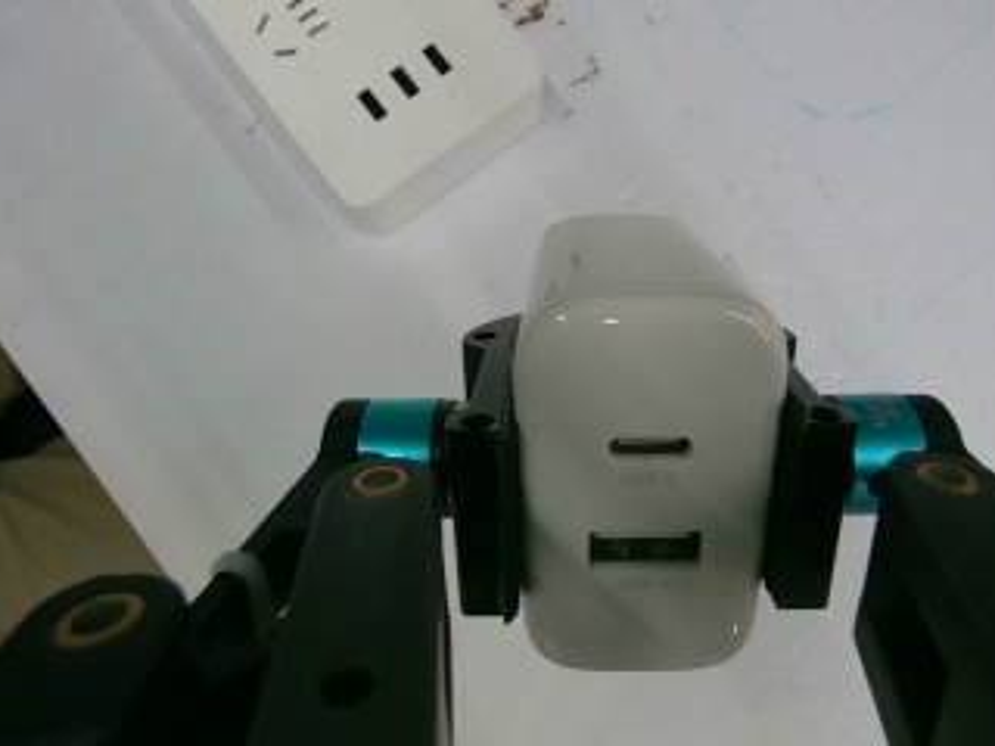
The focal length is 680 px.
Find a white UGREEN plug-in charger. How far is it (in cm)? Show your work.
Location: (651, 349)
Edges: (520, 444), (775, 444)
Size in the image = 775 - 520 = 255 px
Real size ≈ 3.2 cm
Distance from the camera = focal length * real size / size in the image = 680 * 3.2 / 255 = 8.5 cm
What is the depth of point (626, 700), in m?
0.243
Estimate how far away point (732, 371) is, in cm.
8.1
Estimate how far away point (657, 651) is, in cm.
9.4
